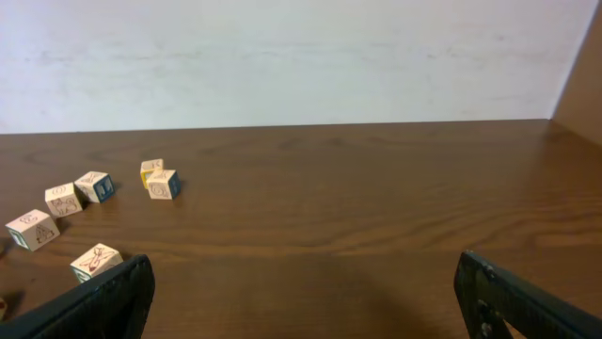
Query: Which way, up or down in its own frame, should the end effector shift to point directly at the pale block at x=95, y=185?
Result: It's down.
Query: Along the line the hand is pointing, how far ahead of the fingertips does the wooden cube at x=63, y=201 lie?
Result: Around 24.3 cm forward.
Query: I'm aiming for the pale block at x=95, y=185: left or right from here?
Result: Left, judging by the image.
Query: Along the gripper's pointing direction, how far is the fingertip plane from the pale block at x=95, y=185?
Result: Roughly 27.0 cm.
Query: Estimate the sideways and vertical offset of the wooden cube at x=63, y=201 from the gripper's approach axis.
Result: You'd move 28.7 cm left and 11.9 cm down.
